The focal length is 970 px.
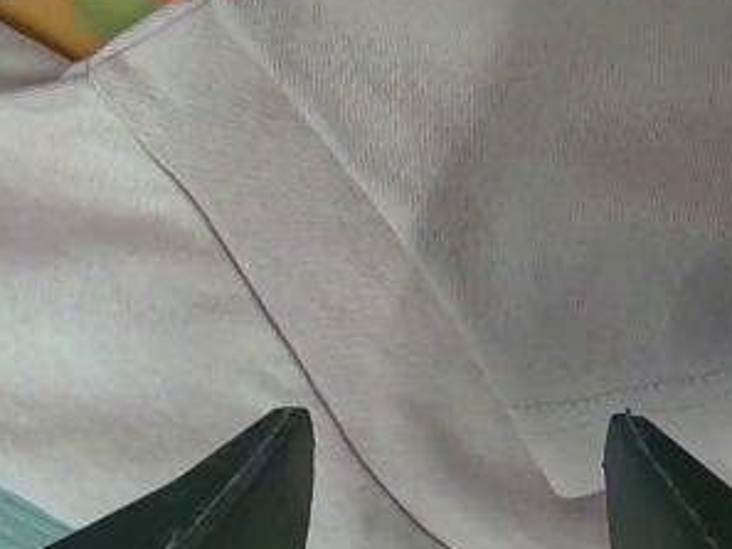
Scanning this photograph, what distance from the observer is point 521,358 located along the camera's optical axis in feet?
0.590

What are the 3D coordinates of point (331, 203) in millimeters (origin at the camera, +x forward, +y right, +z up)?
(186, -6, 13)

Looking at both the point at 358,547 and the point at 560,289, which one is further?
the point at 358,547

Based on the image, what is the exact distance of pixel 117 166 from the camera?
0.199 m

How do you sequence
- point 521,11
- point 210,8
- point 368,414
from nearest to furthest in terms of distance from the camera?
point 521,11
point 210,8
point 368,414

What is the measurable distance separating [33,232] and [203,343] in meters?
0.042

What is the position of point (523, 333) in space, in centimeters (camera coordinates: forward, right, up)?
(17.8, 3.0, -1.1)

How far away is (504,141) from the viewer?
16.5cm

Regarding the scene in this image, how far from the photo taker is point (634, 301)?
16.8cm

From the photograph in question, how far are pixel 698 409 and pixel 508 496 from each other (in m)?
0.044

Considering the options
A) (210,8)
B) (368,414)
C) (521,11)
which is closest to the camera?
(521,11)

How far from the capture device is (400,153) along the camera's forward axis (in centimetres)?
17.2

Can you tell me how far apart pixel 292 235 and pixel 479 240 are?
0.129 feet

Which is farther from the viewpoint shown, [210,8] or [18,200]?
[18,200]

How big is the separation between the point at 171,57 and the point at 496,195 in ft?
0.216

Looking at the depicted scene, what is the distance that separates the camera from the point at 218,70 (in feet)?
0.598

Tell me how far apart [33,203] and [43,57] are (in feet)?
0.097

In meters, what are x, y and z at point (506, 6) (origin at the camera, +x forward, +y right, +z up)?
(0.154, 0.023, 0.043)

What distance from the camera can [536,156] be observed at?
164 mm

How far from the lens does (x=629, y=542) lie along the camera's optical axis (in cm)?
12.1

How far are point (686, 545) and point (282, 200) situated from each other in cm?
11.7

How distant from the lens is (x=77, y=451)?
0.228 metres
